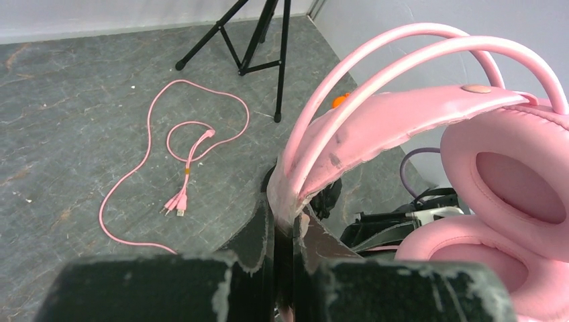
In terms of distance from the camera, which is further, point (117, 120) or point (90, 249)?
point (117, 120)

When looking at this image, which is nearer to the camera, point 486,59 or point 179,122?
point 486,59

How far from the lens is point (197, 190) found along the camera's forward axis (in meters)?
0.589

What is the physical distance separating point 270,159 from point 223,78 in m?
0.245

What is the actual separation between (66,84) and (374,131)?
2.214ft

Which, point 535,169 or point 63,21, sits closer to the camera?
point 535,169

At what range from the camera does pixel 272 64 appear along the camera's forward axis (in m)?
0.661

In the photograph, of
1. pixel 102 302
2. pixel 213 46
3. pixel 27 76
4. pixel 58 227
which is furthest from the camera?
pixel 213 46

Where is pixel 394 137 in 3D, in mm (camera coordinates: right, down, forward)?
(40, -9, 110)

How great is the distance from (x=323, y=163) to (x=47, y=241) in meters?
0.544

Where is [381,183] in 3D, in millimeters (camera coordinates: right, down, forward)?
(257, 60, 807)

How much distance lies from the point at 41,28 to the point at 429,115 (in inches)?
30.62

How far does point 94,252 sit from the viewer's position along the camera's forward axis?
47.6 cm

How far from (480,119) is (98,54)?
0.729m

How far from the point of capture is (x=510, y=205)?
0.180 metres

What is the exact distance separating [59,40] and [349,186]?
731 mm

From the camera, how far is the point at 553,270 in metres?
0.166

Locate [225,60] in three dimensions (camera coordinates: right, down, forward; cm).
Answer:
(-16.9, -26.9, 76.3)

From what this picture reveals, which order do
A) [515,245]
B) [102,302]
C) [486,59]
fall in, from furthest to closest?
[515,245] → [486,59] → [102,302]

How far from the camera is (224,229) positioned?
57.9cm

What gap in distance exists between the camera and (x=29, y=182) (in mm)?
479

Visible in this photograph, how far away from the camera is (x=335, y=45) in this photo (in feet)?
3.294

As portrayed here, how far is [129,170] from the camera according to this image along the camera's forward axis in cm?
55.2
